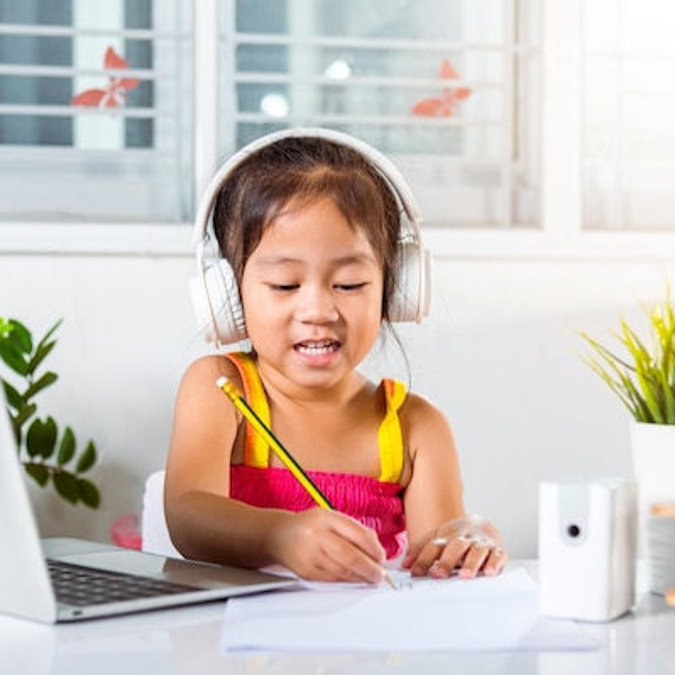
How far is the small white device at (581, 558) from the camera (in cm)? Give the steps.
Edges: (590, 481), (591, 622)
Physical size ≈ 9.1 cm
Size in pixels = √((591 - 590)² + (622 - 481)²) = 141 px
Focal length ≈ 1490 px
Depth = focal length · physical size / size in pixels = 1490 · 9.1 / 141 = 96.2 cm
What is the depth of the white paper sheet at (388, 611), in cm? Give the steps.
Edges: (221, 633), (600, 628)
Physical size ≈ 24.4 cm
Size in pixels = √((600 - 221)² + (633 - 628)²) = 379 px
Depth = focal length · physical size / size in pixels = 1490 · 24.4 / 379 = 95.9 cm
